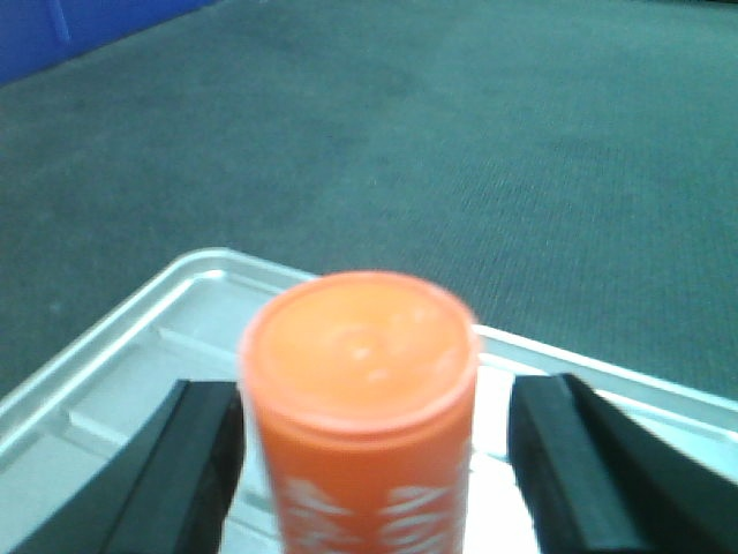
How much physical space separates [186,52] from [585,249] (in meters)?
0.379

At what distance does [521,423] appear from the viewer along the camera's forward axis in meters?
0.100

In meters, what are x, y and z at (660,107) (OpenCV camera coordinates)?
(0.213, -0.110, 0.420)

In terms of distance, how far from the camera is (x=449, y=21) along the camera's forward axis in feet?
1.966

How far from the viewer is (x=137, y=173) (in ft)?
1.041

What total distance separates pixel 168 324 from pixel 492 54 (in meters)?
0.400

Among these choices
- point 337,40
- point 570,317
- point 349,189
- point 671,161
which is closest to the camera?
point 570,317

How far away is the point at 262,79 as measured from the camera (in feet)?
1.455

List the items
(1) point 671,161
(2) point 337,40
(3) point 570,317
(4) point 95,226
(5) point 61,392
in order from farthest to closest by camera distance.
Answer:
1. (2) point 337,40
2. (1) point 671,161
3. (4) point 95,226
4. (3) point 570,317
5. (5) point 61,392

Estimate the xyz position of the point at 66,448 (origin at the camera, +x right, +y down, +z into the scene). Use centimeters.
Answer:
(-9.6, 6.0, 18.1)

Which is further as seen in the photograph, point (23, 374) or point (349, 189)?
point (349, 189)

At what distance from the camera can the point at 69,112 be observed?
0.381 meters

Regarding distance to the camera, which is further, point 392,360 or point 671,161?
point 671,161

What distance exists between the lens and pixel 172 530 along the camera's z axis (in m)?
0.073

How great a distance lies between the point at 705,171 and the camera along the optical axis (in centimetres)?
34.2

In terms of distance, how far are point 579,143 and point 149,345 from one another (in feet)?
0.941

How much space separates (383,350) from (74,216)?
233 millimetres

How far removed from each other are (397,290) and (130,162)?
0.261m

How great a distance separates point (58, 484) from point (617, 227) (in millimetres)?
262

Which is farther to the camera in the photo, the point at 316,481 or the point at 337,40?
the point at 337,40

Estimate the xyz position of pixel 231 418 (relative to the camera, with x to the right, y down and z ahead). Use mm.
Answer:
(-24, 28, 98)

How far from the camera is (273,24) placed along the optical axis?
56.5 cm

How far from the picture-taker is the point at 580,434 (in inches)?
3.66
